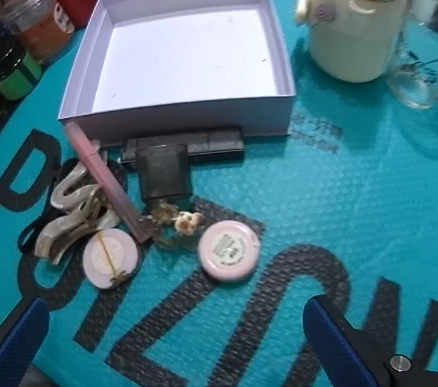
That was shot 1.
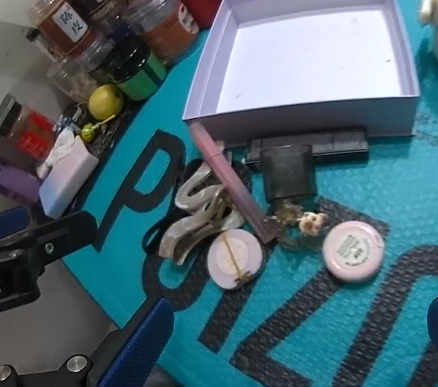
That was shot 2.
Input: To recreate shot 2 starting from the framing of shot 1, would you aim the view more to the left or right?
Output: left
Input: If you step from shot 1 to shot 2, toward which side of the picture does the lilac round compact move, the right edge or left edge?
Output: right edge
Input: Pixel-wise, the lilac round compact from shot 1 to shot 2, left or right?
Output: right
